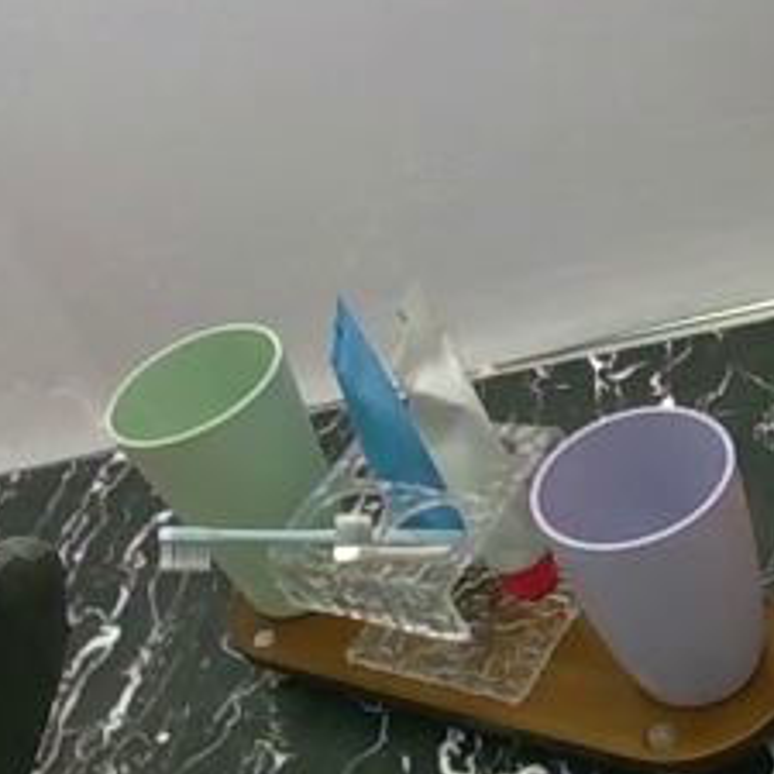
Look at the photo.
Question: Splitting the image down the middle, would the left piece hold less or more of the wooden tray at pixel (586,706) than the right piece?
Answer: less

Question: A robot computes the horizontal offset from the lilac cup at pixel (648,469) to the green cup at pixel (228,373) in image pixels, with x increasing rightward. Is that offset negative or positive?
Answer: negative

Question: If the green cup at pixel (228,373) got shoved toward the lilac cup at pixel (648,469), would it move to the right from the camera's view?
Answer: yes

